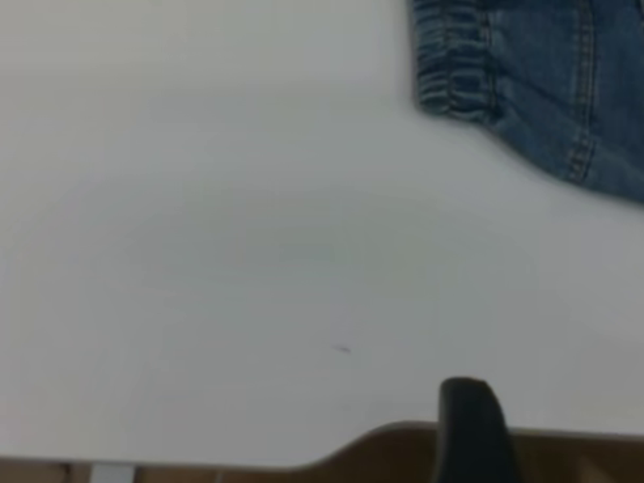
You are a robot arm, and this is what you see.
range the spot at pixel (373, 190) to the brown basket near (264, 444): No brown basket visible
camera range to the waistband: 0.410 m
